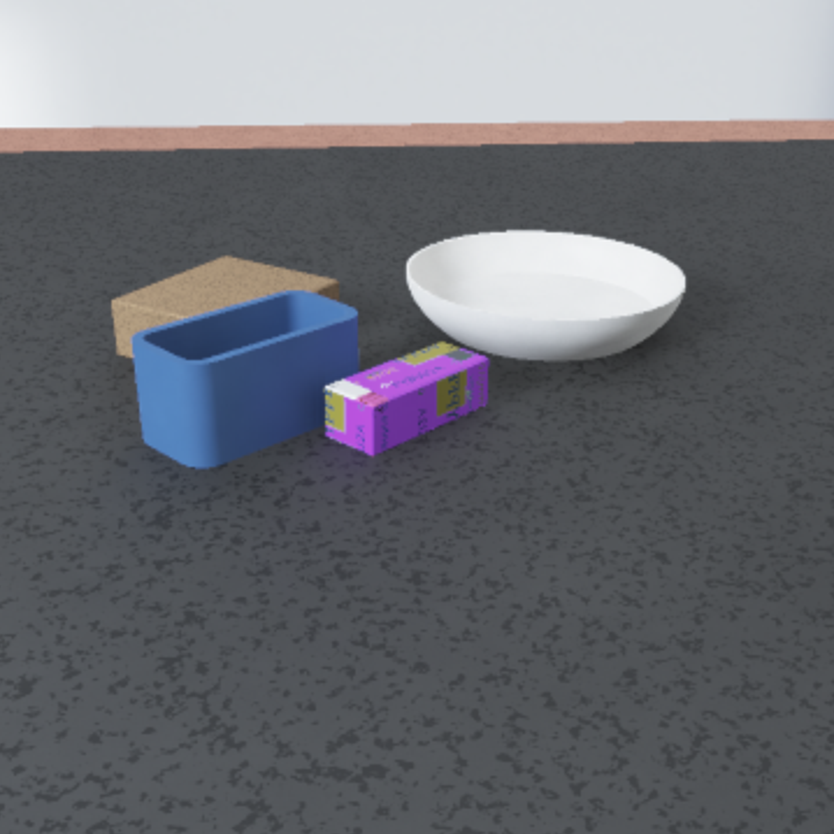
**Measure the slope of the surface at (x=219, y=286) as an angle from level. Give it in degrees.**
0°

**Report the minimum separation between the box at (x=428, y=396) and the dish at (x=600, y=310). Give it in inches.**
1.1 in

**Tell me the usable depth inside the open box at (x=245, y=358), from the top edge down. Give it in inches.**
1.3 in

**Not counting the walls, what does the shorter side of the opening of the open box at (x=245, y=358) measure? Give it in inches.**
1.2 in

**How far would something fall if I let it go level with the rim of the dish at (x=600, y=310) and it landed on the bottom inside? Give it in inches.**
0.7 in

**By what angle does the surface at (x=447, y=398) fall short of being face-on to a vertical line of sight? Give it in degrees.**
90°

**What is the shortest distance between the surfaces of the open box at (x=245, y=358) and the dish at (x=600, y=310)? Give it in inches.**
2.3 in

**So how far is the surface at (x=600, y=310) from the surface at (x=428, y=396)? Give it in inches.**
5.5 in

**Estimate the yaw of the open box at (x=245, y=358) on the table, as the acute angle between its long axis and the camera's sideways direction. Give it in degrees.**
45°

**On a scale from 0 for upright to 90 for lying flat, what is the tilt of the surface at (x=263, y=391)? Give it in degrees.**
0°

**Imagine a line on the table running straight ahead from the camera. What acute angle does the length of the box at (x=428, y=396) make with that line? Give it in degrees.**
43°

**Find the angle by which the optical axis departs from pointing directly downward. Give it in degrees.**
65°

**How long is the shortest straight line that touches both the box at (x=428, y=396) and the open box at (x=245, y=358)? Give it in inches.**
0.3 in

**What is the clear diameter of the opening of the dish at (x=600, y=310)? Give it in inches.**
4.7 in

